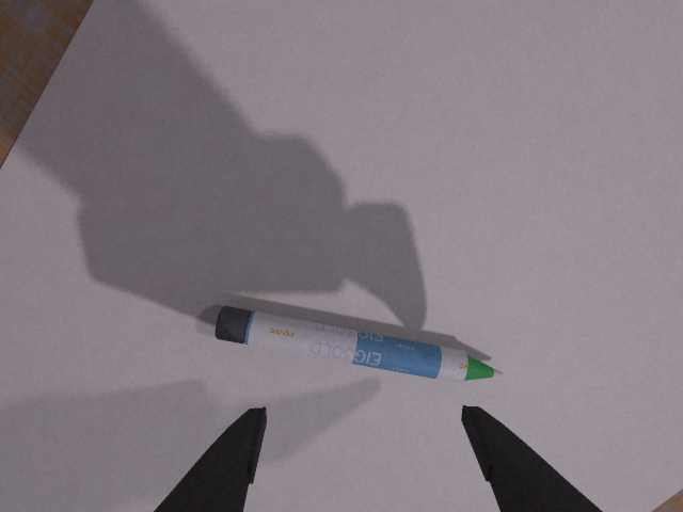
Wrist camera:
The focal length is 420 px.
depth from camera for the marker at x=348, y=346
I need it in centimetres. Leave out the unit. 18.0
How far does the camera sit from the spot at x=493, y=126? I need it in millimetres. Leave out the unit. 165
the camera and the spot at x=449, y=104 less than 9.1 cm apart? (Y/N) N
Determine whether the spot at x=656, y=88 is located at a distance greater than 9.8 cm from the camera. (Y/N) Y
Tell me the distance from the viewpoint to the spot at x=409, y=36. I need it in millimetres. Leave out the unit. 155
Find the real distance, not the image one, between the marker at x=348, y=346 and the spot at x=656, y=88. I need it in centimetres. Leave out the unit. 15.7
